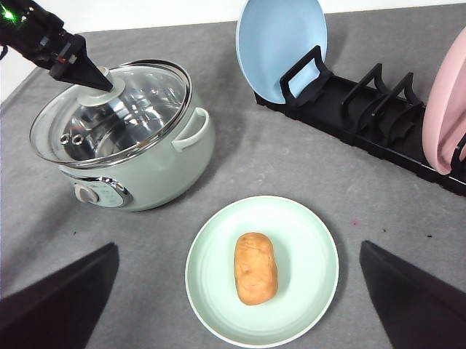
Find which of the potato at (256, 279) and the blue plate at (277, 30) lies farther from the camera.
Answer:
blue plate
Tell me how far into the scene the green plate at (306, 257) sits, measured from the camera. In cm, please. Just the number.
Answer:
43.3
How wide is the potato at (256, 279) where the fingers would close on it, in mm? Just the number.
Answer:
50
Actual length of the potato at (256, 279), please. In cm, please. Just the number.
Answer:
8.5
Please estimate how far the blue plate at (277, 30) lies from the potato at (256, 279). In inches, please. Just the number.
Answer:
16.5
